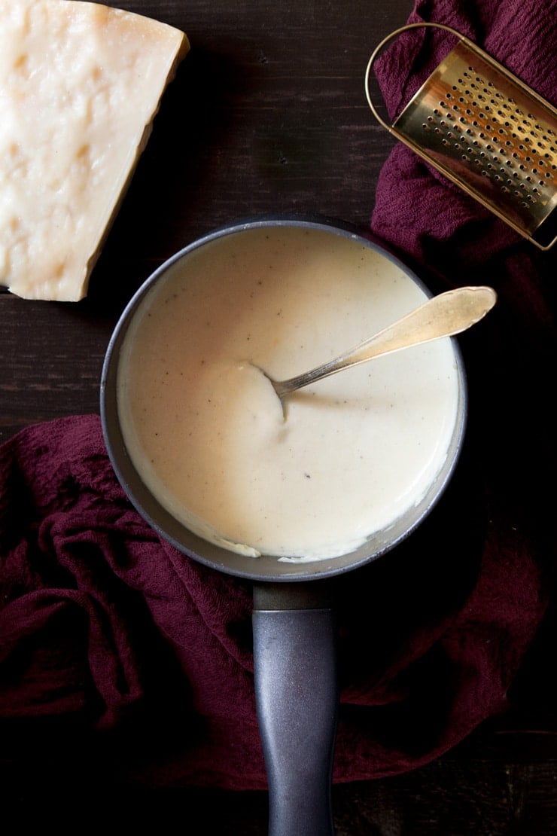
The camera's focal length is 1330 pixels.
the bechamel sauce near 241,416 width, estimated: 15.6 cm
the spoon near 406,333 depth (from camera): 57.1 cm
the grater handle near 381,47 - width: 4.8 cm
the gray saucepan near 280,587 camera depth: 58.7 cm
